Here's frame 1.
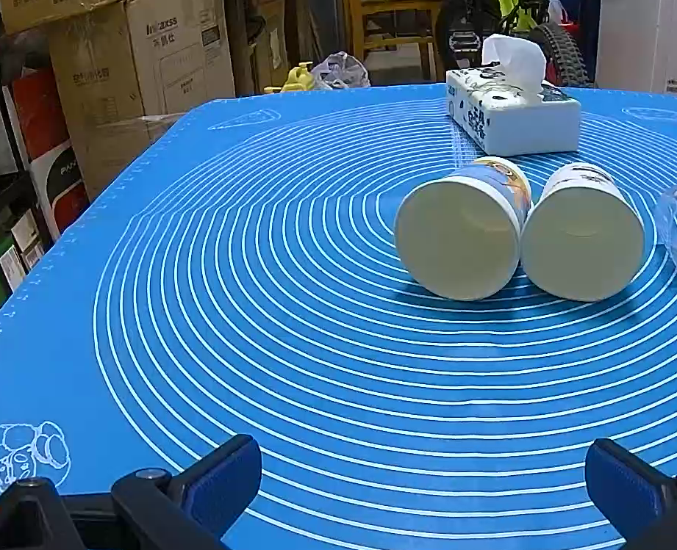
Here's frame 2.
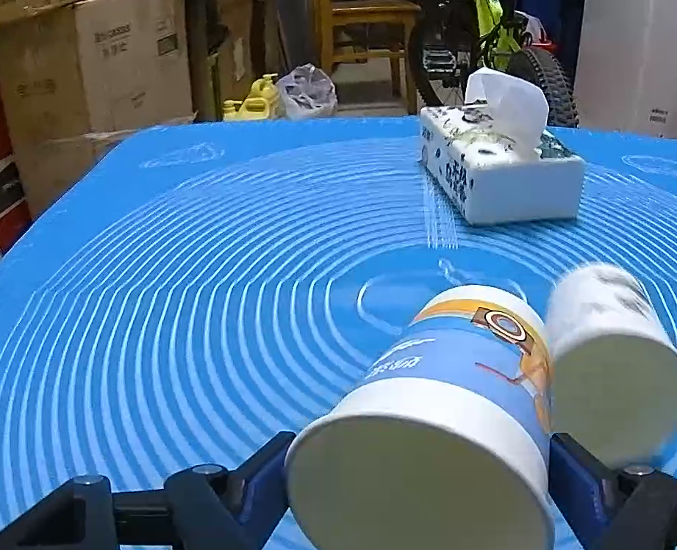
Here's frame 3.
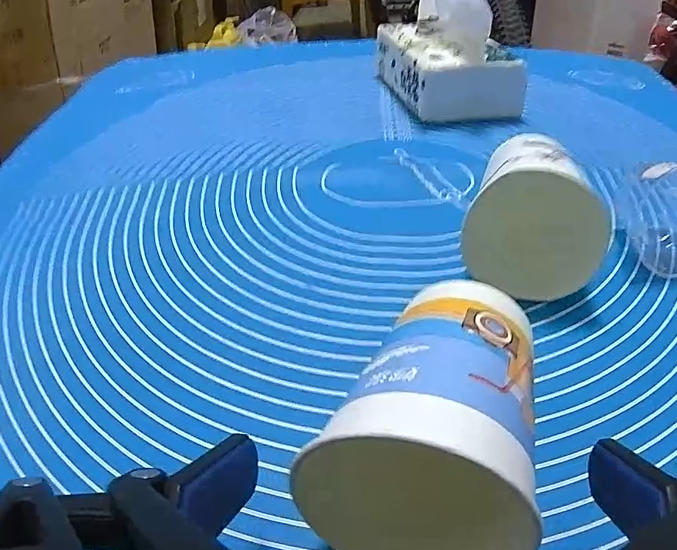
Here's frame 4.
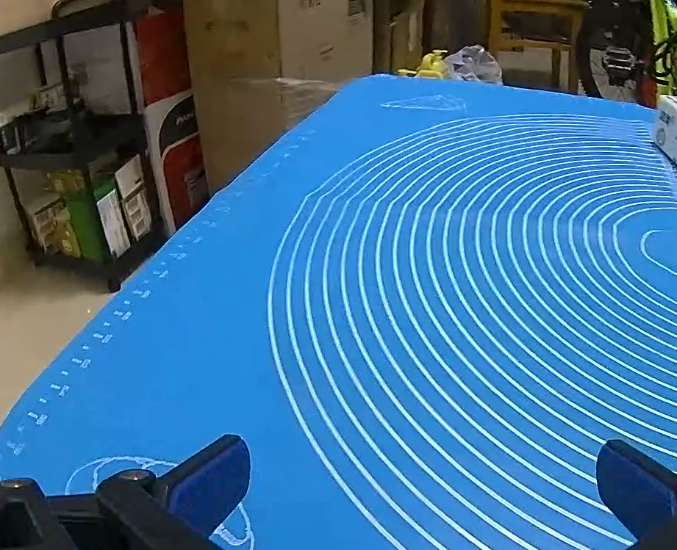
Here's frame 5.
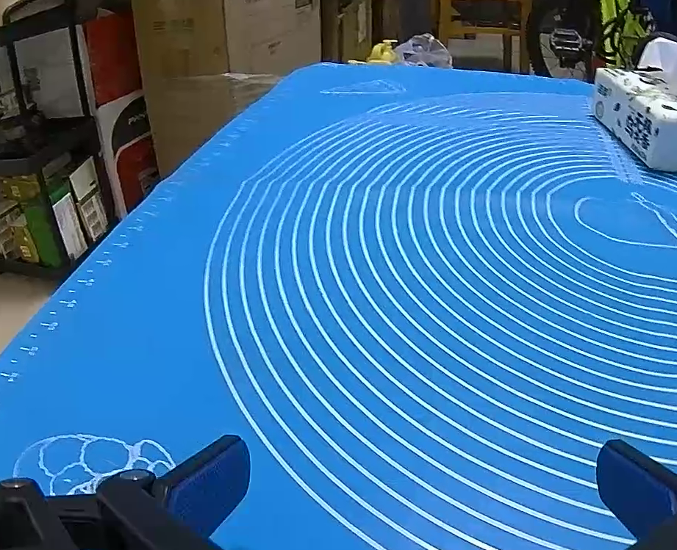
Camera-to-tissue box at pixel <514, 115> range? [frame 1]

Around 16.9 in

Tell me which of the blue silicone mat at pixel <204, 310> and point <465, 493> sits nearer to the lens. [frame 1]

Point <465, 493>

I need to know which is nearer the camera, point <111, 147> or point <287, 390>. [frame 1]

Point <287, 390>

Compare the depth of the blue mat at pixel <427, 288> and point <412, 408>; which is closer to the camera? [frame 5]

Point <412, 408>

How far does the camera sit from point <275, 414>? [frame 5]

Around 8.2 in

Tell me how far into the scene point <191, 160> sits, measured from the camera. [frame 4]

Around 47.1 in

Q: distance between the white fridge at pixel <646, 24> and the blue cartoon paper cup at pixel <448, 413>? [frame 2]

Around 58.7 in

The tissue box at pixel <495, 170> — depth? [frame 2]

Around 13.8 in

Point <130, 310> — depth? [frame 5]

Around 10.6 in

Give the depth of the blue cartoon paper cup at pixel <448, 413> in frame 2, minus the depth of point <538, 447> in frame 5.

-3.2 in

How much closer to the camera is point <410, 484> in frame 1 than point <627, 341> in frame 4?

1.3 in

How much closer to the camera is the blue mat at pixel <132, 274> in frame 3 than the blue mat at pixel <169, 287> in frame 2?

1.9 in

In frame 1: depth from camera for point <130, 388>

Around 10.5 in

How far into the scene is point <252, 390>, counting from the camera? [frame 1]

Around 10.1 in

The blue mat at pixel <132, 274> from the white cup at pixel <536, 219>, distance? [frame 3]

Around 8.0 in

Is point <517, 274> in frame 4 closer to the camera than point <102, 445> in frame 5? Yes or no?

No

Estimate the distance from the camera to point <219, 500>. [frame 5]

Around 4.7 in

